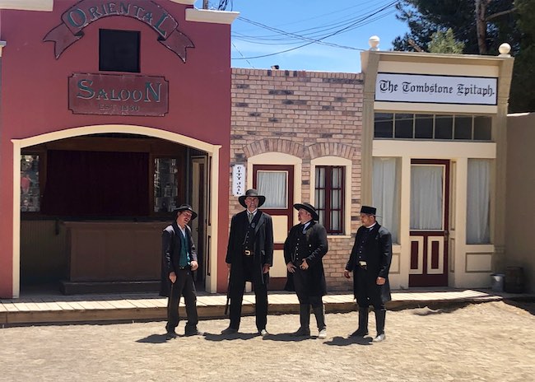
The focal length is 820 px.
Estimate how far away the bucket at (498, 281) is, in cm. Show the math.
Opposite edges: (498, 273), (498, 292)
Physical span ≈ 31.9 cm
Span in pixels = 292 - 273 = 19 px
Depth = focal length * physical span / span in pixels = 820 * 31.9 / 19 = 1376.7 cm
